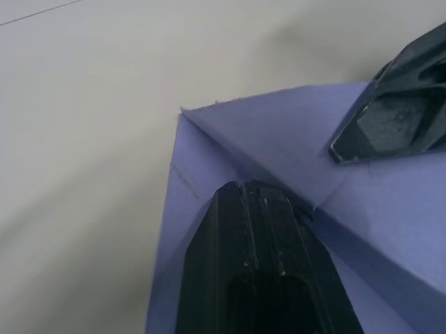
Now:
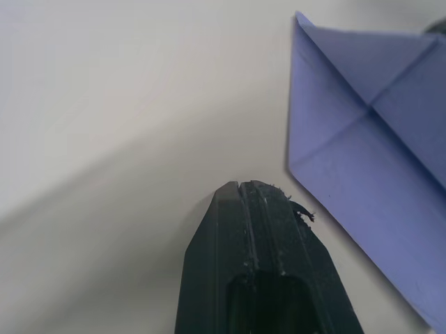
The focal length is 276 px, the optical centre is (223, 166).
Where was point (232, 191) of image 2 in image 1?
on the gripper
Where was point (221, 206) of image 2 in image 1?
on the gripper
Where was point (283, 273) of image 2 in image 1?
on the gripper
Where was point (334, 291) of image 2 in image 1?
on the gripper
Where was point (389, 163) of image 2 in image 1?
hidden
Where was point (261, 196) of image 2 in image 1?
on the gripper
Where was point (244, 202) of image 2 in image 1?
on the gripper
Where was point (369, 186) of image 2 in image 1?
hidden
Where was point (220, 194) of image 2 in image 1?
on the gripper
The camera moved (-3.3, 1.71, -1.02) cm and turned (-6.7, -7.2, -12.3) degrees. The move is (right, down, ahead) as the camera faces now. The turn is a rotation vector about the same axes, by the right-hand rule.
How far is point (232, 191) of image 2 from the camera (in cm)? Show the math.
In image 1: it moves with the camera, so can't triangulate
Depth by eye ≈ 7.9 cm
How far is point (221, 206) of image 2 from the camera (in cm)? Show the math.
In image 1: it moves with the camera, so can't triangulate
Depth by eye ≈ 7.1 cm
